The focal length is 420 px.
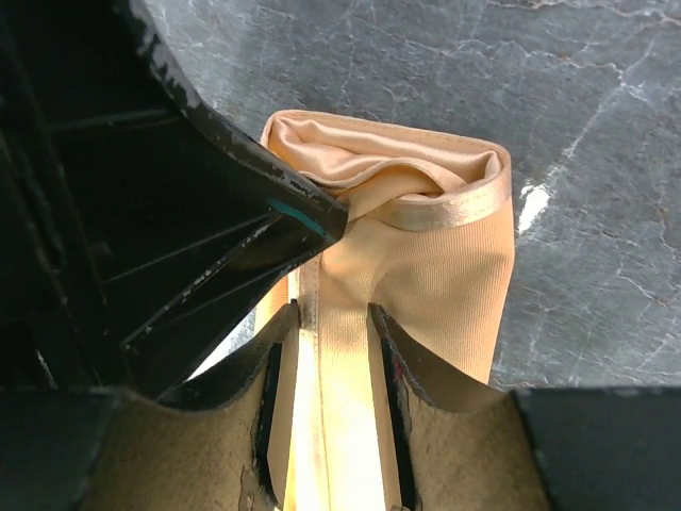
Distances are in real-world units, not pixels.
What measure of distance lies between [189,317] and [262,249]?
2.5 centimetres

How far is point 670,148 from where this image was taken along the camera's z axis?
113 mm

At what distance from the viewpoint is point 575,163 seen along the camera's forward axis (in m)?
0.12

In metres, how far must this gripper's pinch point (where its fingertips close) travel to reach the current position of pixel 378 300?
0.02

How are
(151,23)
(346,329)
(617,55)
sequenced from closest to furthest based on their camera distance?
(151,23), (617,55), (346,329)

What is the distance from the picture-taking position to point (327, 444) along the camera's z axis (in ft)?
0.57

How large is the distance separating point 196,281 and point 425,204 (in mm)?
67

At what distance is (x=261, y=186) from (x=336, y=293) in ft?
0.23

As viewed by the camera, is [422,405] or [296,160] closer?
[422,405]

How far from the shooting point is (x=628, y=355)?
0.14 m

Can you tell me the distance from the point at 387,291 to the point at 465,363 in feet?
0.12

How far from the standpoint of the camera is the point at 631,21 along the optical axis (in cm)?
10.6

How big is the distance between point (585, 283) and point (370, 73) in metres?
0.10

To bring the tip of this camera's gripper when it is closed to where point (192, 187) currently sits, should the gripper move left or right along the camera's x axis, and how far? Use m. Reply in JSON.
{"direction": "left", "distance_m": 0.024}

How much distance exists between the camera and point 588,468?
31 mm

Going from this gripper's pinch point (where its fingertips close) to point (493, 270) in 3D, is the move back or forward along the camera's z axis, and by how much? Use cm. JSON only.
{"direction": "back", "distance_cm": 2.0}

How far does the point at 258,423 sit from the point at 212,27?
0.424 feet

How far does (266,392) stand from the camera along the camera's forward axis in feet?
0.28

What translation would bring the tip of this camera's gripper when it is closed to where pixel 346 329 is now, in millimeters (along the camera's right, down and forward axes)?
(5, 6, 7)

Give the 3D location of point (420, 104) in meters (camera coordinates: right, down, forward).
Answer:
(0.025, -0.047, 0.129)

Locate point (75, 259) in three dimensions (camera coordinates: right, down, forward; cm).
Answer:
(-3.4, 0.0, 5.3)

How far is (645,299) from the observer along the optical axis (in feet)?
0.42

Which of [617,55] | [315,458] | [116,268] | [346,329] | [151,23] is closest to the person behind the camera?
[151,23]

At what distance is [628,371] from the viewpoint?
0.447ft

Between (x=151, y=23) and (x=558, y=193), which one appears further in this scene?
(x=558, y=193)

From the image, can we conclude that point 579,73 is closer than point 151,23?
No

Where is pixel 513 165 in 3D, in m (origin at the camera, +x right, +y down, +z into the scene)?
(0.053, -0.028, 0.126)
